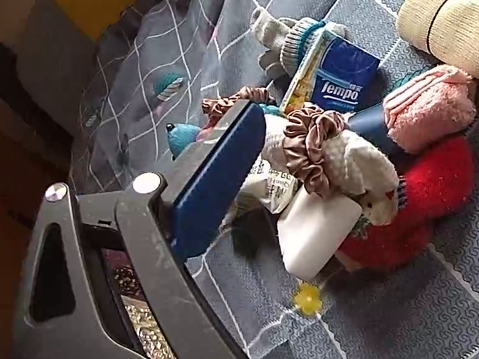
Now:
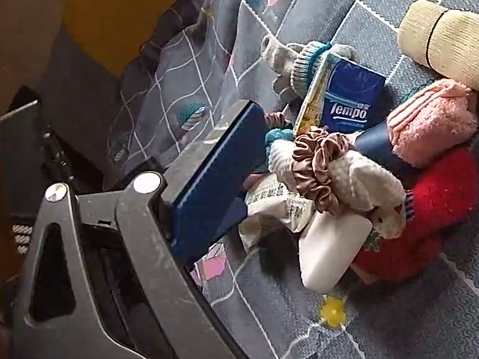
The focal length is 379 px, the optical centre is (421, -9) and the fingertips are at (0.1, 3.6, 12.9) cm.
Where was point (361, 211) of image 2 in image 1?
[352, 194]
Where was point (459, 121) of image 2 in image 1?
[459, 108]
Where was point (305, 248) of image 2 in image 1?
[286, 231]
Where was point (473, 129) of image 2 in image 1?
[471, 117]
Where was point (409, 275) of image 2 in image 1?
[396, 264]
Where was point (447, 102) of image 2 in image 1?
[449, 88]
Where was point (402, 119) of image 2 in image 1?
[400, 102]
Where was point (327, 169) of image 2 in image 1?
[321, 147]
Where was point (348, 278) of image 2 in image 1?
[330, 265]
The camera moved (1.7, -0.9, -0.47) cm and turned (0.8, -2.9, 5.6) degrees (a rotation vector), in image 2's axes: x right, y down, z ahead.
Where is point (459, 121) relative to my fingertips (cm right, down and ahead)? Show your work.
Same point in image 1: (459, 108)
Lens distortion: small
Without the rotation = (459, 108) rotated by (-0.8, 2.9, -5.6) degrees = (490, 109)
Parallax in x = 490 - 459 = 31 px
Pixels from centre = 490 - 421 = 69 px
Depth = (focal length · move right - pixels from centre · move ahead) / parallax = (379 · 1.7 - 69 · (-0.47)) / 31 = (644.3 - (-32.43)) / 31 = 676.73 / 31 = 21.8 cm
Right of the camera ≈ 2.3 cm
Down from the camera ≈ 7.8 cm
From the fingertips = (right, down, depth) - fingertips = (2.3, 7.8, 21.8) - (0.1, 3.6, 12.9) = (2.2, 4.2, 8.9) cm
Between the fingers? no
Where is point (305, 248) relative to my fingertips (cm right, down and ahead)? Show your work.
Same point in image 1: (286, 231)
Lens distortion: too large to triangulate
Depth ≈ 20.5 cm
Right of the camera ≈ -7.9 cm
Down from the camera ≈ 17.5 cm
From the fingertips = (right, down, depth) - fingertips = (-7.9, 17.5, 20.5) - (0.1, 3.6, 12.9) = (-8.0, 13.9, 7.6) cm
Between the fingers? no
